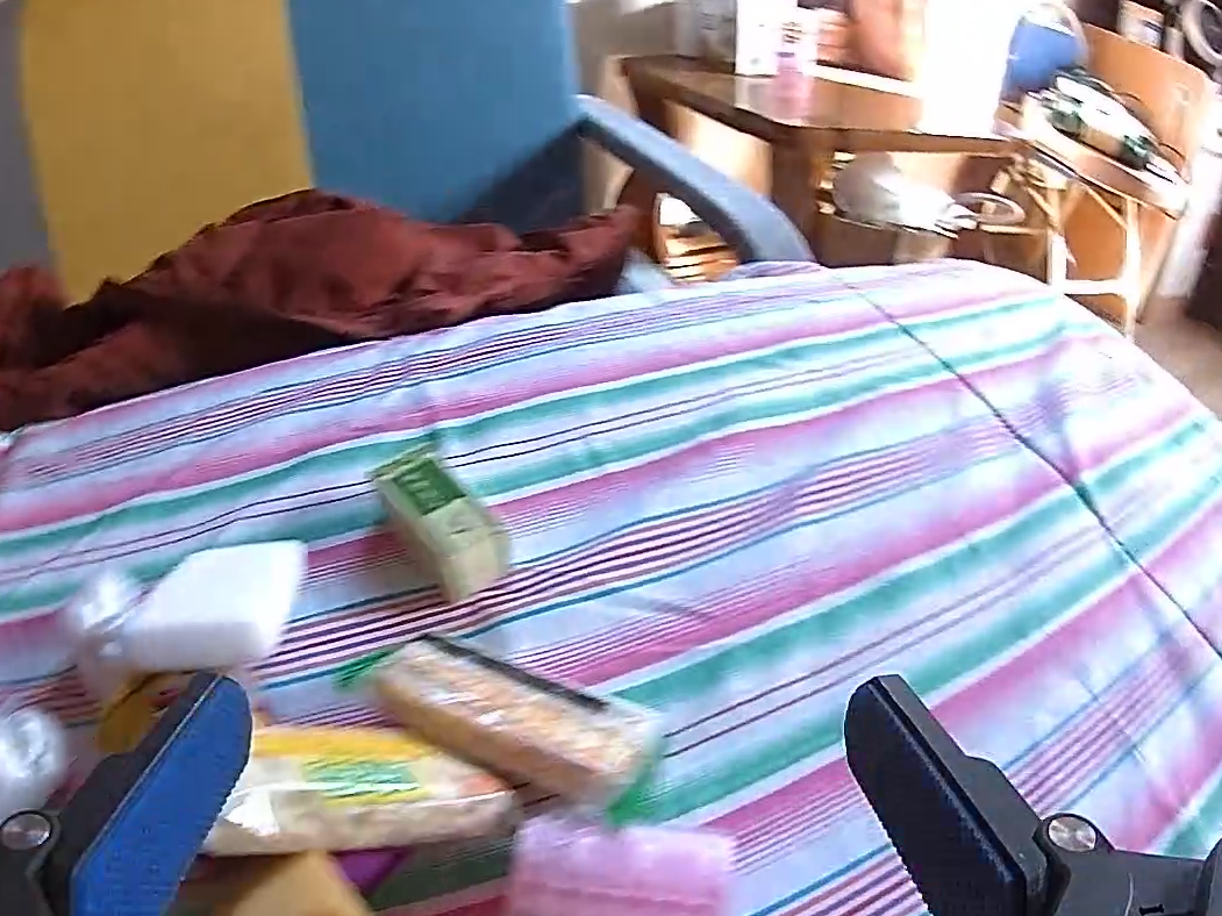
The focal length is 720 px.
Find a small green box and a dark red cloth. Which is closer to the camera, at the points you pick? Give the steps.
Small green box: pixel (440, 531), depth ≈ 29.6 cm
Dark red cloth: pixel (272, 288), depth ≈ 52.3 cm
Comparison: 29.6 < 52.3
Answer: small green box
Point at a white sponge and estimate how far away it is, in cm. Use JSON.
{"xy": [219, 603], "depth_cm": 23.5}
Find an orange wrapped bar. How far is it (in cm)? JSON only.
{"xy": [515, 720], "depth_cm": 22.3}
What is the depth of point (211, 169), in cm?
79.8
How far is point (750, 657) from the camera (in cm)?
27.7
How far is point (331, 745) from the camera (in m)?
0.200
